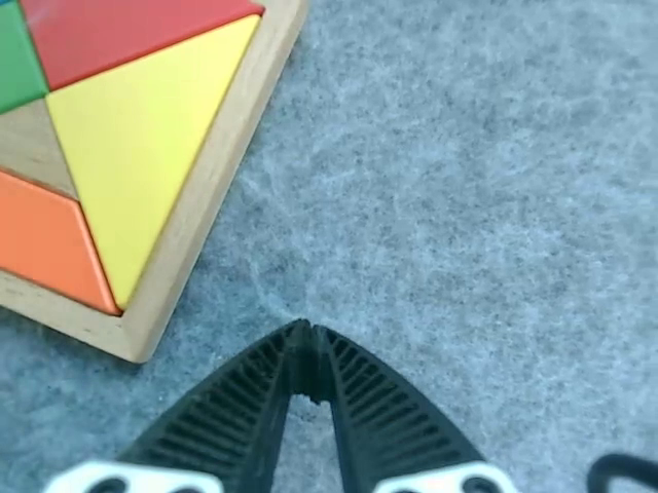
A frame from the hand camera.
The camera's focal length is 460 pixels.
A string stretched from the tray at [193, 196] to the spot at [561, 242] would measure 4 inches.
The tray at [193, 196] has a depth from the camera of 5 inches.
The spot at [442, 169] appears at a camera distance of 6 inches.
